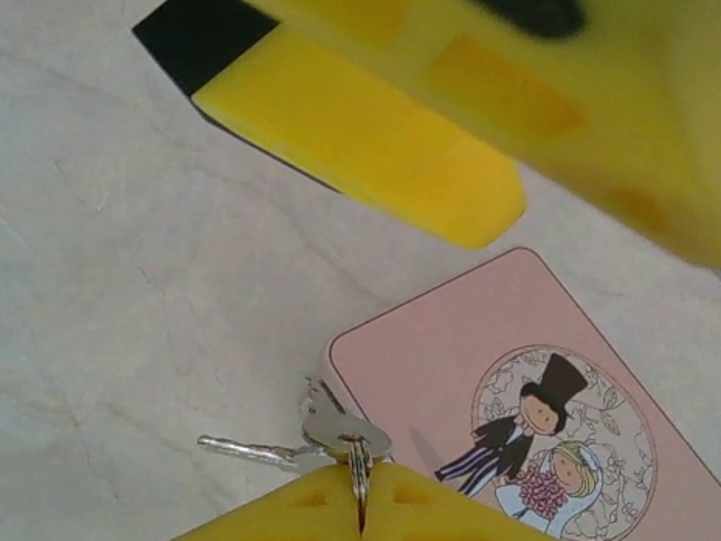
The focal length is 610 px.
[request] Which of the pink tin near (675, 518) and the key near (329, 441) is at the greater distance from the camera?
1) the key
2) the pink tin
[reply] 2)
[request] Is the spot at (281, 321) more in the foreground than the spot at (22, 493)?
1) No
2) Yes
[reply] 1)
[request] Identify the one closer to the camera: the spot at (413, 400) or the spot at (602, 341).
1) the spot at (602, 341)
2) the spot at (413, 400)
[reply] 2)
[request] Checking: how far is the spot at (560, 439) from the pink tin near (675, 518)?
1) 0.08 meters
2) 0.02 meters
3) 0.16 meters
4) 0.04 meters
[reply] 1)
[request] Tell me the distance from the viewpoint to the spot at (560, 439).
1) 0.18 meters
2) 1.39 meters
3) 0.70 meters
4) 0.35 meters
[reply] 4)
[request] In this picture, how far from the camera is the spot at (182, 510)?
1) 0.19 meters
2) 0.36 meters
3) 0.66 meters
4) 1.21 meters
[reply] 2)
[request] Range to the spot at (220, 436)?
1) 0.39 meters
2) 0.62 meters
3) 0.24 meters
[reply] 1)
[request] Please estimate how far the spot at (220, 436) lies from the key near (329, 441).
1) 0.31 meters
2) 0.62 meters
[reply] 1)
